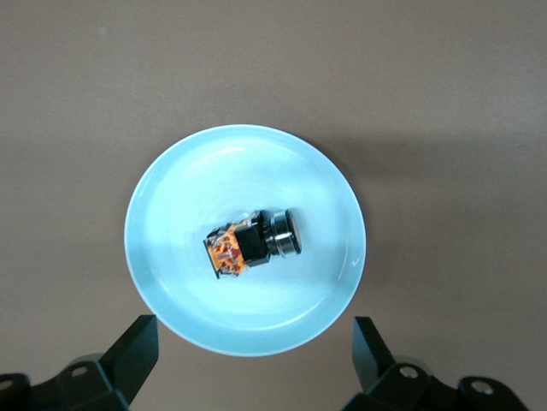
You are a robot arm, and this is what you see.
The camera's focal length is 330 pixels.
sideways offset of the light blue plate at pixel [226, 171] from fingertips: left 2.8 cm
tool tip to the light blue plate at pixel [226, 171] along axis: 9.9 cm
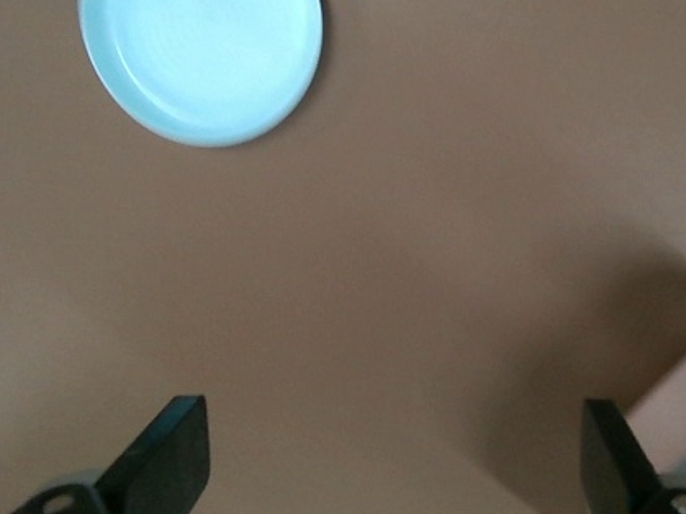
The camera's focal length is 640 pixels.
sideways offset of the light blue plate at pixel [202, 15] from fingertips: left 16.9 cm
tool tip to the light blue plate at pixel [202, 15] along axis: 33.9 cm
